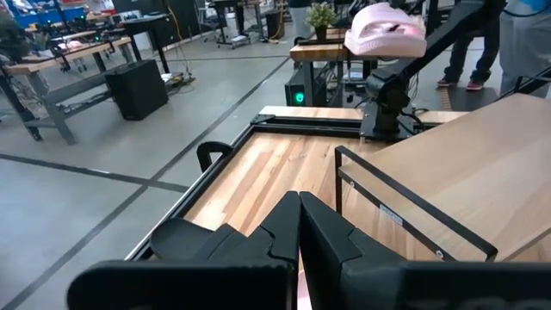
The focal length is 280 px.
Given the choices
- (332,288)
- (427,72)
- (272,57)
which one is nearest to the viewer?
(332,288)

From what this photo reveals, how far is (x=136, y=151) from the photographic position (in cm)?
274.3

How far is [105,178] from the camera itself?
2381 millimetres

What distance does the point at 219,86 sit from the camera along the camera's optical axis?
13.416 feet

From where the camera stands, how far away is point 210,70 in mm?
4914

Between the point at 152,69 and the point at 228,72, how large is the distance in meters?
1.442

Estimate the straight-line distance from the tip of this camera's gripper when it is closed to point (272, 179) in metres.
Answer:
0.527

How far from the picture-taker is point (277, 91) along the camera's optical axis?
3.637 metres

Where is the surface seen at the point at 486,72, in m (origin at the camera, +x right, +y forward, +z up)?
(1.997, 2.630, 0.807)

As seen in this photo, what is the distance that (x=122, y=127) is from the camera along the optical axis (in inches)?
128.52

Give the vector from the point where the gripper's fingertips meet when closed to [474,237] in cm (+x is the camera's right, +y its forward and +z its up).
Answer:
(15.4, 12.0, -4.7)

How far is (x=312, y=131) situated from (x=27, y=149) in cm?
363.1

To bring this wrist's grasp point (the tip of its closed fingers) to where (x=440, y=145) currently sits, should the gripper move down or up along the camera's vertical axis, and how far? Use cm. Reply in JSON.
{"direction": "up", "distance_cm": 3.6}

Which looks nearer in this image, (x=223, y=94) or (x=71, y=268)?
(x=71, y=268)

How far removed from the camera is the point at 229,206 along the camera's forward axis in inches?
22.65

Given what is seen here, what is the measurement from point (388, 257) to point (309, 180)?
559 millimetres

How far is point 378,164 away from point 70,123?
4230 millimetres

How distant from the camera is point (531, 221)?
0.902 ft

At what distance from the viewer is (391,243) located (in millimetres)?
451

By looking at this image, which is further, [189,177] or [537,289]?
[189,177]

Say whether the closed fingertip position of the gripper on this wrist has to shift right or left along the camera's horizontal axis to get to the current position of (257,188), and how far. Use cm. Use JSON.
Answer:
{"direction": "left", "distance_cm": 5.3}

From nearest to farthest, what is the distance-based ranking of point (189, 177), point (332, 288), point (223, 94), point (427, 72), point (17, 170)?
point (332, 288) → point (189, 177) → point (17, 170) → point (427, 72) → point (223, 94)

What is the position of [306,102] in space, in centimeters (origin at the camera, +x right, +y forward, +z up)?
(22.5, 213.2, 41.6)

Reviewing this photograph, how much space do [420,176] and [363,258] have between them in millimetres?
335

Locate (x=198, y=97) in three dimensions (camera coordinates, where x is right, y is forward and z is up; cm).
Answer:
(-108.1, 381.3, 81.7)

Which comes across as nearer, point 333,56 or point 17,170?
point 333,56

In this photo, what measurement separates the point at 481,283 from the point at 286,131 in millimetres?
774
